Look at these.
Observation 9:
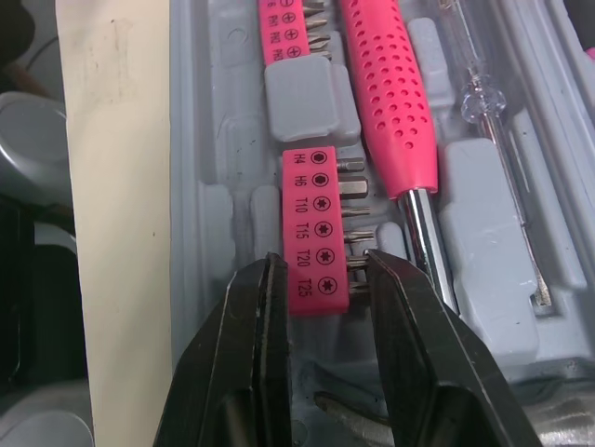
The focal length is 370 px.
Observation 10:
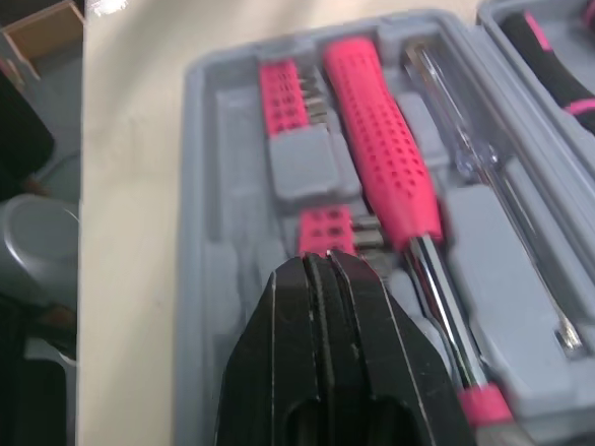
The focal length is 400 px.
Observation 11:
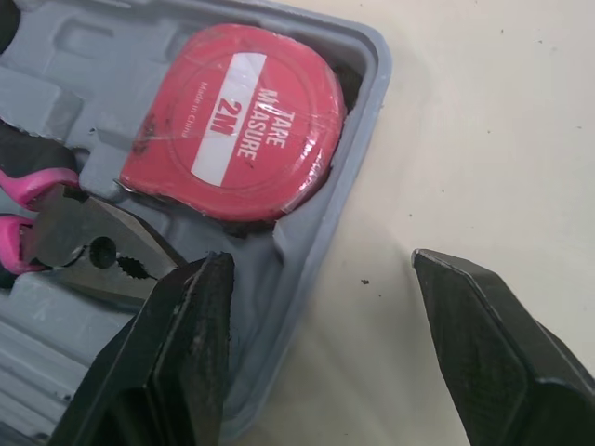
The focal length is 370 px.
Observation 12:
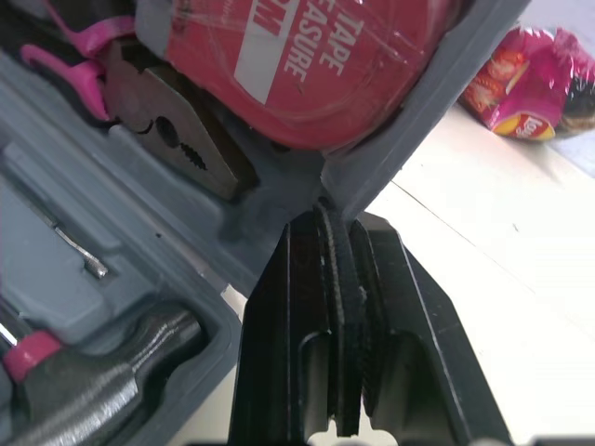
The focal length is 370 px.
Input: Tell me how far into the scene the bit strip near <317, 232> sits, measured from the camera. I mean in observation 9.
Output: 99 millimeters
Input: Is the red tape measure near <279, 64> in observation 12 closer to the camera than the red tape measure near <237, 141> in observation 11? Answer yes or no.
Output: yes
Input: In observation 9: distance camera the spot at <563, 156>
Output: 106 millimeters
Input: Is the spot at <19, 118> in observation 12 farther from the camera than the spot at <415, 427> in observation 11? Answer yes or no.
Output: yes
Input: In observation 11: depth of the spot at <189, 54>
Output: 104 millimeters
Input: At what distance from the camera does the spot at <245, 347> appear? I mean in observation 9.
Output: 62 millimeters
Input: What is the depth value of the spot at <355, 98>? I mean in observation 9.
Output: 123 millimeters
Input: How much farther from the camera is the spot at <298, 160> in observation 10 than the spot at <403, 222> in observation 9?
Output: 28 millimeters
